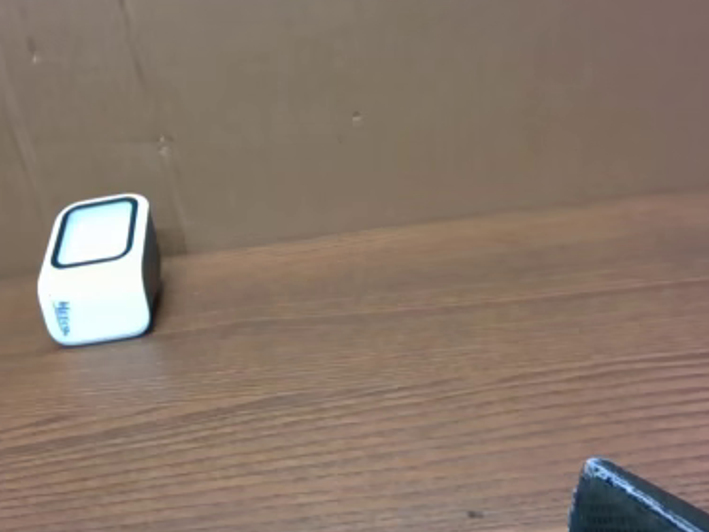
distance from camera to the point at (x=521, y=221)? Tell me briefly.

The point at (x=521, y=221) appears at a camera distance of 61.6 centimeters.

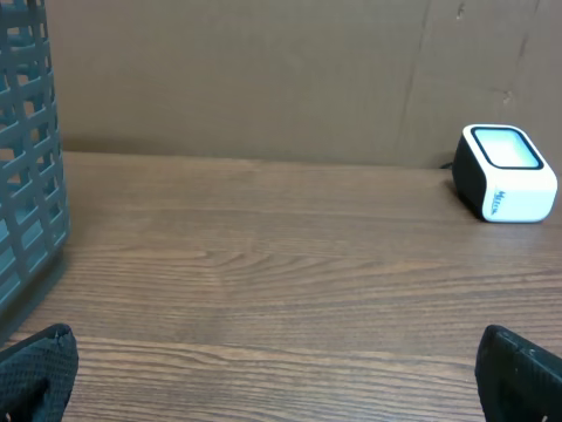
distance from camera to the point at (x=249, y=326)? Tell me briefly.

The point at (x=249, y=326) appears at a camera distance of 31.8 centimeters.

